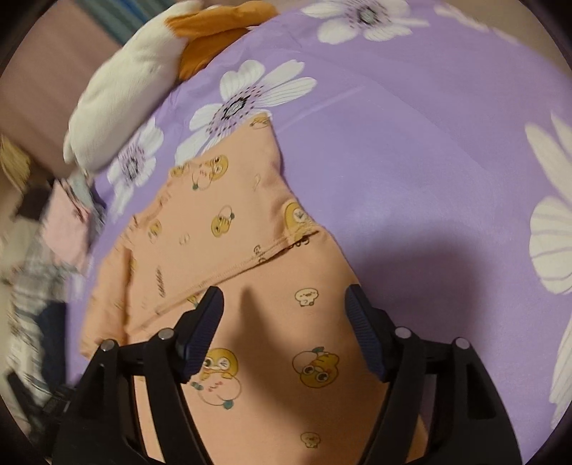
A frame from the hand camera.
Find a peach garment and give the pixel.
(250,243)
Compare the depth of the spot at pixel (336,84) and the bed sheet seen at (411,161). Which is farther?
The spot at pixel (336,84)
